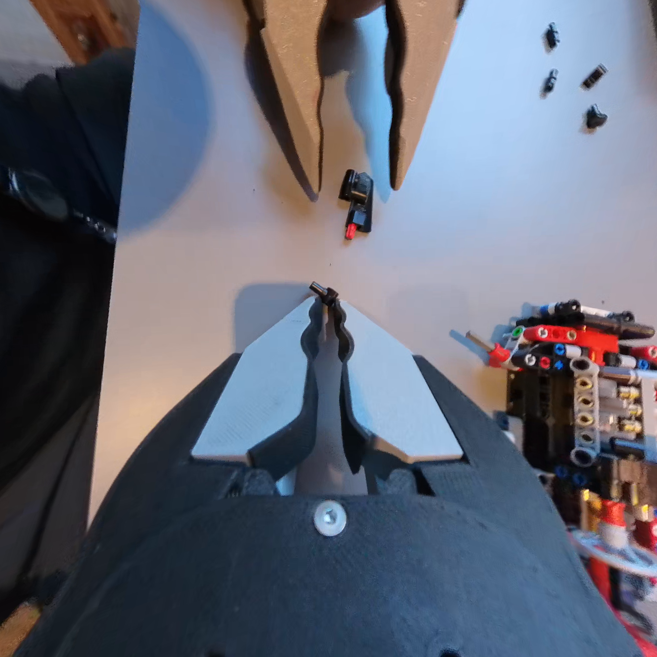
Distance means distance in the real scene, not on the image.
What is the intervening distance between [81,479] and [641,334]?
14.39 inches

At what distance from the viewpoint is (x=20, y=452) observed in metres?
0.188

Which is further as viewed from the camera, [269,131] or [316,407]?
[269,131]

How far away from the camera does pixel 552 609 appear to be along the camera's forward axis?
0.132 ft

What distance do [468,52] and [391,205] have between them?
0.136 meters

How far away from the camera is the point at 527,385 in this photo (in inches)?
5.80

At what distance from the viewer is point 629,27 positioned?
21.9 cm

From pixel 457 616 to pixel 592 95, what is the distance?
321 mm

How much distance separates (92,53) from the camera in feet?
2.495

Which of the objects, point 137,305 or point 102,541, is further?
point 137,305

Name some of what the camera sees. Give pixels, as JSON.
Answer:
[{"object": "black pin", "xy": [323, 292]}]

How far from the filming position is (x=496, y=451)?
2.57 inches

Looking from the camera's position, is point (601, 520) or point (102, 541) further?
point (601, 520)

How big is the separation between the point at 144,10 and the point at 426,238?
219 millimetres

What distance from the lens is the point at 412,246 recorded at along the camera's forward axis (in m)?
0.167

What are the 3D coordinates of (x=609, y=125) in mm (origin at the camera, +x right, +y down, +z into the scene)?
(205, -148, 201)

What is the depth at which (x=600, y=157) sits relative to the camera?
0.196m

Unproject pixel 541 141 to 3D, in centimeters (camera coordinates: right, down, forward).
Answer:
(14.8, -13.0, 19.1)
